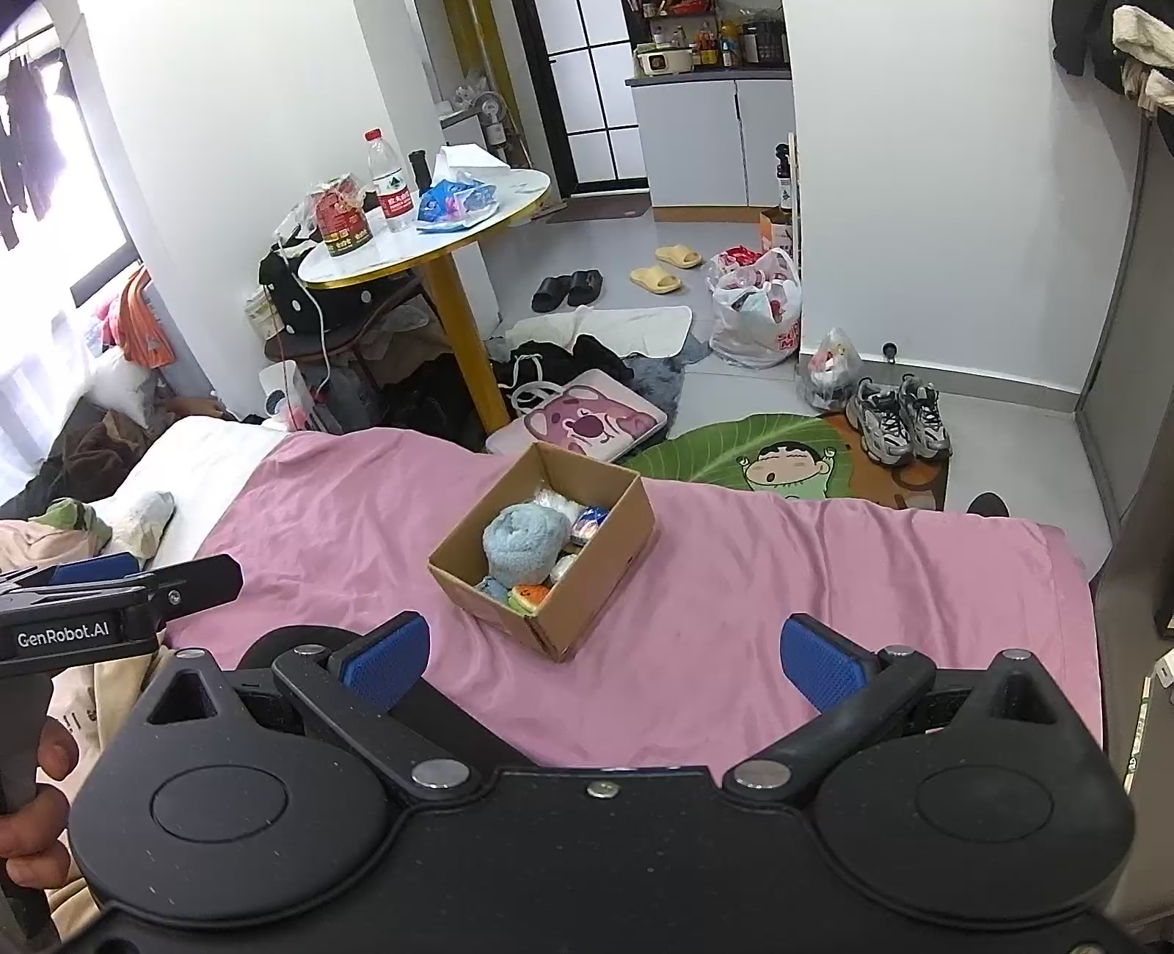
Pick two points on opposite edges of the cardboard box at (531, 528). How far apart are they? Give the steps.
Real size ≈ 18.0 cm
Edges: (482, 497), (616, 584)
Size in pixels = √((616 − 482)² + (584 − 497)²) = 160 px
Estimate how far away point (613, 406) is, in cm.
140.4
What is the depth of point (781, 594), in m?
0.547
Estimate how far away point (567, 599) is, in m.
0.513
